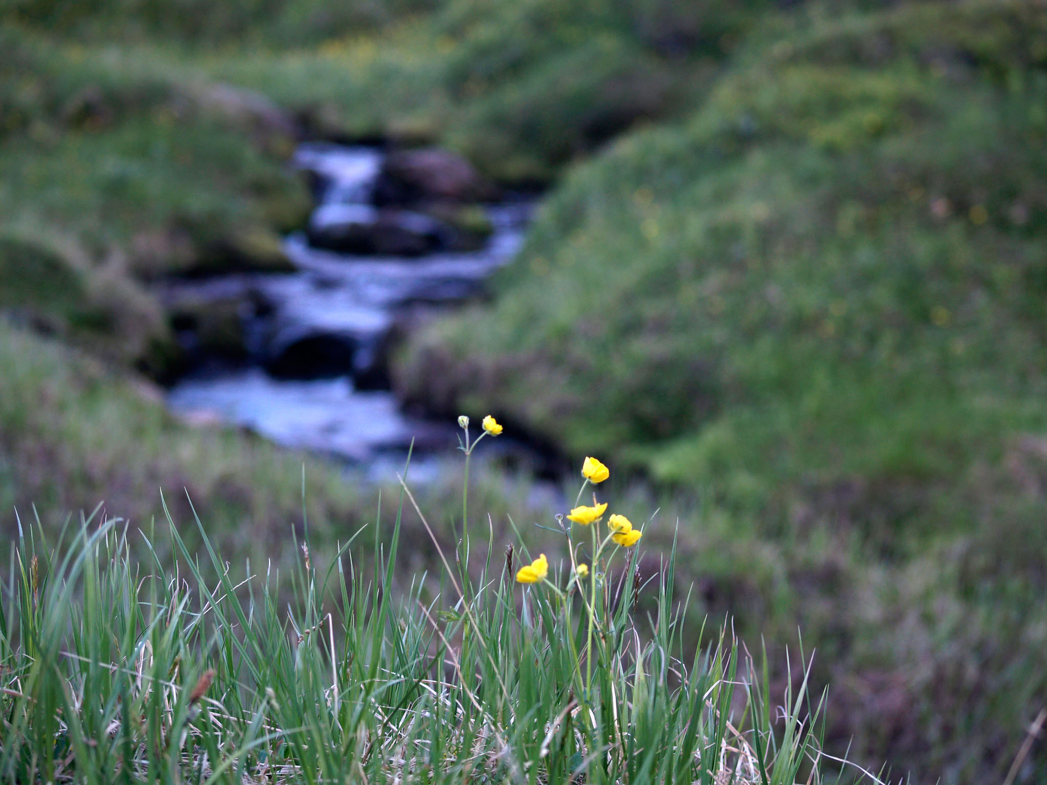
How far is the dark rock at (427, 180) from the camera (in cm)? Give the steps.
Edges: (373, 195), (494, 188)
Real span: about 36.4 cm
Span in pixels = sqrt((494 - 373)^2 + (195 - 188)^2) = 121 px
Focal length: about 4640 px
Depth = focal length * real span / span in pixels = 4640 * 36.4 / 121 = 1395.8 cm
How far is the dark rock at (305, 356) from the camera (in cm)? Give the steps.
Edges: (266, 363), (354, 355)
Real span: about 17.4 cm
Span in pixels = sqrt((354 - 266)^2 + (363 - 355)^2) = 88 px
Depth = focal length * real span / span in pixels = 4640 * 17.4 / 88 = 917.5 cm
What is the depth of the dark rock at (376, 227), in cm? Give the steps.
Edges: (308, 227), (446, 233)
Real span: about 36.7 cm
Span in pixels = sqrt((446 - 308)^2 + (233 - 227)^2) = 138 px
Depth = focal length * real span / span in pixels = 4640 * 36.7 / 138 = 1234.0 cm
